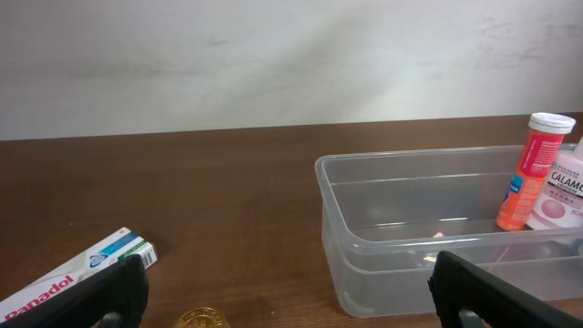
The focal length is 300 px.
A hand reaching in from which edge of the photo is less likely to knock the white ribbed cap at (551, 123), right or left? left
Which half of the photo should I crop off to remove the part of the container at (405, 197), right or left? right
